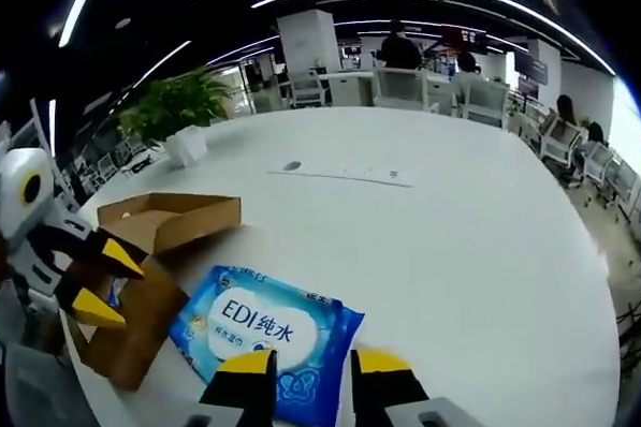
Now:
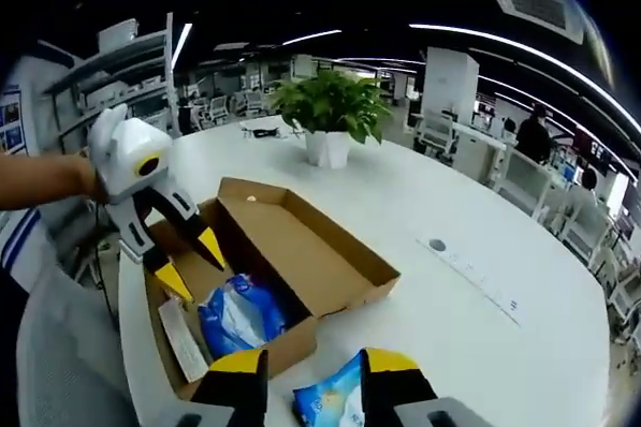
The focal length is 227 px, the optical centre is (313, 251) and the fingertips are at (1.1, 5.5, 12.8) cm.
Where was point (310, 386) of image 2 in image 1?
[176, 318]
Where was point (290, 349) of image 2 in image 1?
[162, 303]
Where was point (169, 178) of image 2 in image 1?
[57, 207]
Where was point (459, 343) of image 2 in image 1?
[330, 228]
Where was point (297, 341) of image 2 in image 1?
[162, 291]
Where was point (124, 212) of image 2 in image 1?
[24, 258]
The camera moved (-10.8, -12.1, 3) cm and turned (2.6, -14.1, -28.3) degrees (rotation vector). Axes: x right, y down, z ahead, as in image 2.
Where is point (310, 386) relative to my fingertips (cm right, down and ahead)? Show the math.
Same point in image 1: (176, 318)
Lens distortion: too large to triangulate
Depth ≈ 20.2 cm
Right of the camera ≈ -0.2 cm
Down from the camera ≈ 13.8 cm
Offset = (right, down, depth) - fingertips = (-0.2, 13.8, 20.2) - (1.1, 5.5, 12.8) = (-1.3, 8.3, 7.4) cm
Between the fingers? no
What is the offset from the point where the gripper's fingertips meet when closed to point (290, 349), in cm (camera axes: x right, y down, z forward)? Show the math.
Same point in image 1: (162, 303)
Lens distortion: too large to triangulate
Depth ≈ 21.6 cm
Right of the camera ≈ -2.3 cm
Down from the camera ≈ 10.0 cm
Offset = (right, down, depth) - fingertips = (-2.3, 10.0, 21.6) - (1.1, 5.5, 12.8) = (-3.4, 4.5, 8.8) cm
Between the fingers? no
